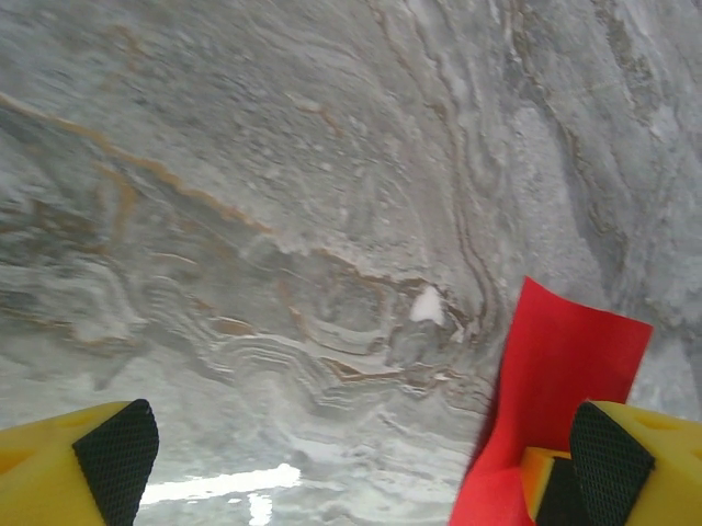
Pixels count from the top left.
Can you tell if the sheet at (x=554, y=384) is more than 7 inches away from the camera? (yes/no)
Yes.
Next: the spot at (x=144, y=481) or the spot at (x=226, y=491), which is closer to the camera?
The spot at (x=144, y=481), it seems.
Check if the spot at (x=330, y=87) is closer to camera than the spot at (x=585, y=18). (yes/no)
Yes.
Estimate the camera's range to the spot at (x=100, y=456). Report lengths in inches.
I'd estimate 3.0 inches.
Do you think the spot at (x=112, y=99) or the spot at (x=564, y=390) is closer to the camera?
The spot at (x=112, y=99) is closer.
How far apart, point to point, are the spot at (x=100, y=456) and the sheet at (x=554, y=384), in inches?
The distance is about 10.4 inches.
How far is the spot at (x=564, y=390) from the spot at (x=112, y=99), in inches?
approx 11.4 inches
